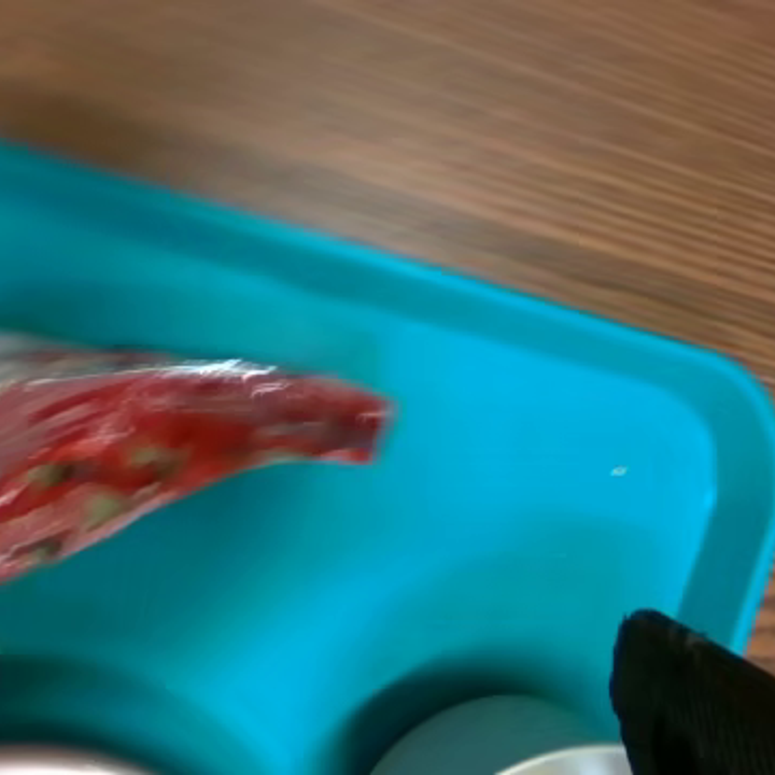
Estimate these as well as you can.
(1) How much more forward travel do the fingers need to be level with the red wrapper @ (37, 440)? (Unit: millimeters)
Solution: 74
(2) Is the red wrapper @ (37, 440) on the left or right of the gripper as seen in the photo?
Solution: left
